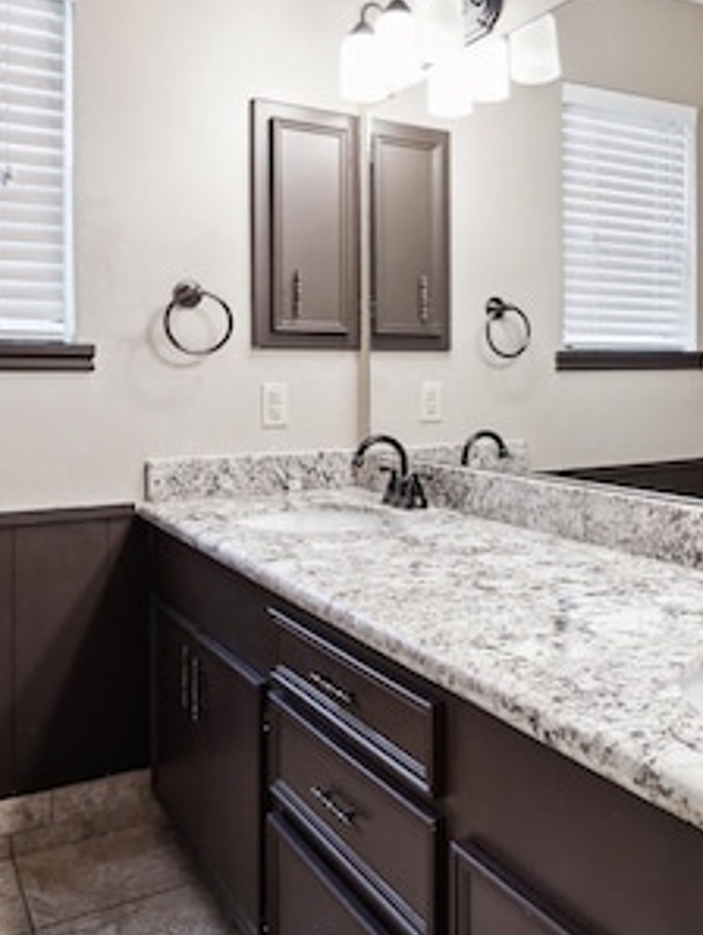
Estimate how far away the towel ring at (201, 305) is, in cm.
246.9
